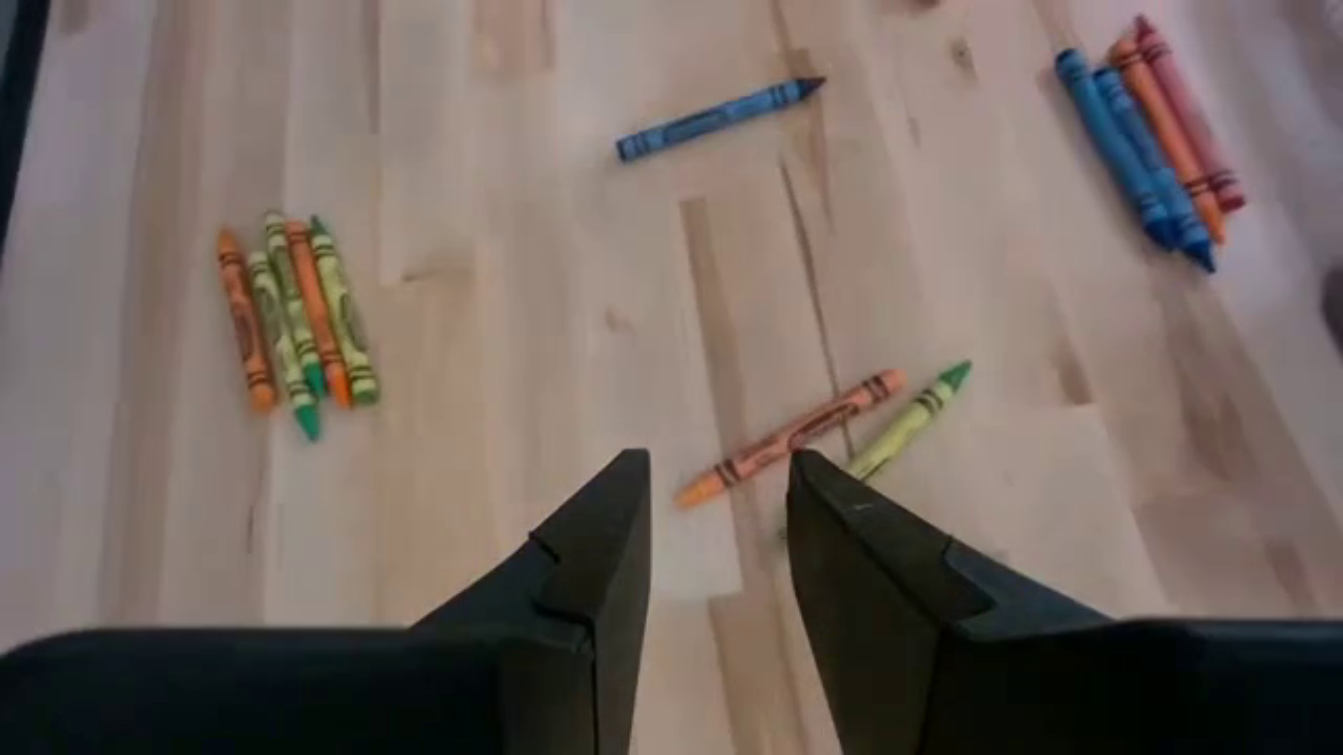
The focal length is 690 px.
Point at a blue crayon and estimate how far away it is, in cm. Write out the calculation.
Pixel: (781, 95)
Opposite edges: (617, 152), (824, 81)
Span in pixels = √((824 − 617)² + (152 − 81)²) = 219 px
Real span ≈ 9.2 cm
Depth = focal length × real span ÷ span in pixels = 690 × 9.2 ÷ 219 = 29.0 cm
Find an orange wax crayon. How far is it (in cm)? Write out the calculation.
Pixel: (884, 384)
Opposite edges: (677, 502), (901, 374)
Span in pixels = √((901 − 677)² + (502 − 374)²) = 258 px
Real span ≈ 9.2 cm
Depth = focal length × real span ÷ span in pixels = 690 × 9.2 ÷ 258 = 24.6 cm
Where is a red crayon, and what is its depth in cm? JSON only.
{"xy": [1155, 49], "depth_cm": 26.7}
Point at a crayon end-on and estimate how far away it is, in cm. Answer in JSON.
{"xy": [953, 376], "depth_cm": 24.1}
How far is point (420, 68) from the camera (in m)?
0.320
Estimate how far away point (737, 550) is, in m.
0.235
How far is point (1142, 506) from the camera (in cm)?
22.3
